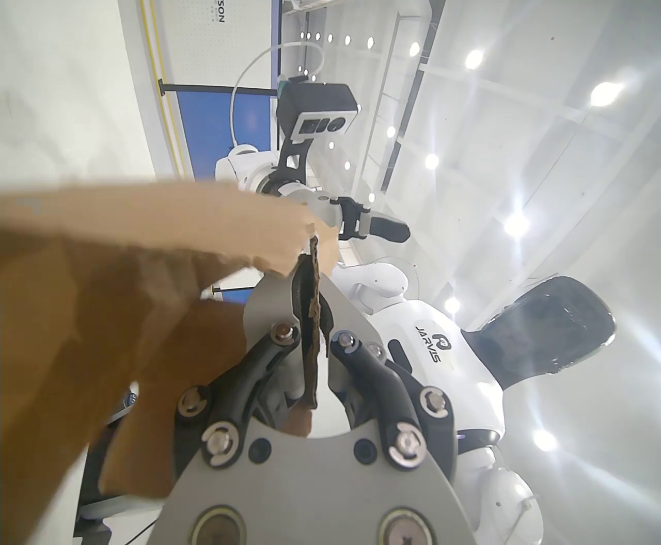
### Compare the depth of the surface at (x=293, y=113) and the surface at (x=319, y=525). Which is farther?
the surface at (x=293, y=113)

### Distance of the surface at (x=526, y=409) from the lens? Roughly is fine. Don't use digits.
three hundred twelve centimetres

### Roughly how much farther back than the surface at (x=468, y=371) is the surface at (x=530, y=453)? Roughly is fine. Don't use digits.
two hundred sixty-nine centimetres

### Give me the depth of the surface at (x=518, y=369). Roughly is fine. Don't use digits.
forty-eight centimetres

### I'd like the distance from the camera to the surface at (x=295, y=138). Roughly is fine. Don't use digits.
twenty-two centimetres

